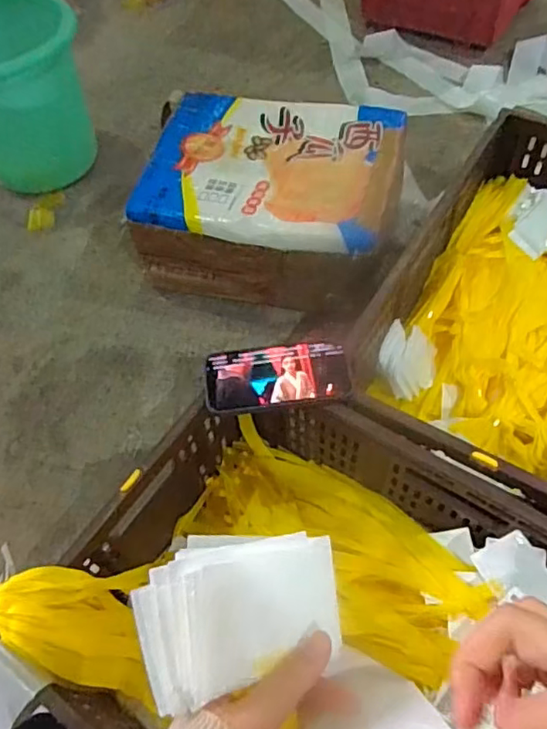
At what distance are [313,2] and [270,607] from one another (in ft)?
5.632

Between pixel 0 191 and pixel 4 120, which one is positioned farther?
pixel 0 191

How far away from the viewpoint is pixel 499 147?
3.112 ft

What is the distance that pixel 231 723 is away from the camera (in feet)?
0.847

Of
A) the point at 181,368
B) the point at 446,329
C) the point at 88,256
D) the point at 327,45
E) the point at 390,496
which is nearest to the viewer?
the point at 390,496

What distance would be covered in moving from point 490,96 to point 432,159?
0.243 metres

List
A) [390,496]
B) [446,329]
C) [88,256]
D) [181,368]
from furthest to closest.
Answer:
[88,256] > [181,368] > [446,329] > [390,496]

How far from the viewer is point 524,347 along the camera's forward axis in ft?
2.836

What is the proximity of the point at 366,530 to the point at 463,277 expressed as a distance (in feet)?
1.478

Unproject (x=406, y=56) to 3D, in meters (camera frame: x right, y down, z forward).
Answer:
(0.313, -0.722, 1.379)

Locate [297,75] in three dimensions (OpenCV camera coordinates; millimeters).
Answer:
(59, -693, 1409)

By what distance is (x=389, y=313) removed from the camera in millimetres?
782

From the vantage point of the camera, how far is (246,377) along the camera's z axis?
0.662 m

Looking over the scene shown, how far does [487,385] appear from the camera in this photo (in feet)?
2.803

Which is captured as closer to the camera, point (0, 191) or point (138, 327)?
point (138, 327)

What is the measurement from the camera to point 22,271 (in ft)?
3.668

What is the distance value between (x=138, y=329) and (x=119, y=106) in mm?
642

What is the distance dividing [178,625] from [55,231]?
41.31 inches

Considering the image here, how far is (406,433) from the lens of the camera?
63.6 cm

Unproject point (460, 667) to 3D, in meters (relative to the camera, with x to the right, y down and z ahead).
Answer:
(0.074, 0.120, 0.227)

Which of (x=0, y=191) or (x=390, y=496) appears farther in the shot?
(x=0, y=191)

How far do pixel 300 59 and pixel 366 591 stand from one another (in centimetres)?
127.5

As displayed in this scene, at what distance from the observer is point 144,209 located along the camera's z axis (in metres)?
0.906
